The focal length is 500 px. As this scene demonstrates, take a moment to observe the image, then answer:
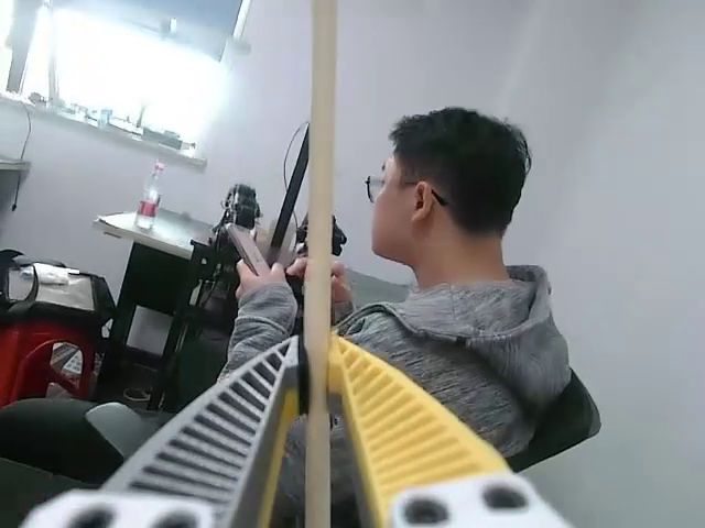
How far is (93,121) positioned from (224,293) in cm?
102.8

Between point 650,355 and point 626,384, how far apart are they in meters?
0.09

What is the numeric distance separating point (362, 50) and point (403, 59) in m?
0.16

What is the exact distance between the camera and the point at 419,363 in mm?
536

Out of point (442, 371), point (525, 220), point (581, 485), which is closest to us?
point (442, 371)

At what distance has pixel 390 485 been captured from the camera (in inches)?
3.28

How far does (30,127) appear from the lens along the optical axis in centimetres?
186.5

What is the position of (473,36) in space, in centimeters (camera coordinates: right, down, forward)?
(49.4, -82.4, 187.0)

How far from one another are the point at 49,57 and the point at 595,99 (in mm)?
1877

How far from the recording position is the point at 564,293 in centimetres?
143.3

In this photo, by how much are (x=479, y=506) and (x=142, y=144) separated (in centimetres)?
204.9

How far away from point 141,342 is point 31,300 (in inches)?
25.63

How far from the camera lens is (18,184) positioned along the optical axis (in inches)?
74.93

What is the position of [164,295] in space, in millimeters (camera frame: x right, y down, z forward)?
(-593, 126, 1692)

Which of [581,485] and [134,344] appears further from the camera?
[134,344]

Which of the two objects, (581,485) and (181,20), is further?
(181,20)

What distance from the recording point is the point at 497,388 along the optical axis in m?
0.54

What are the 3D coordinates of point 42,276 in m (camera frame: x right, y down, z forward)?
(-0.849, 0.053, 1.432)

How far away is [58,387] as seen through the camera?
1.55m

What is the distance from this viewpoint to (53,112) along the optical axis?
1.86 m

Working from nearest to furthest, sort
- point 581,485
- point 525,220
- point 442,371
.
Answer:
point 442,371 → point 581,485 → point 525,220

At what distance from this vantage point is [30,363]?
1357 mm
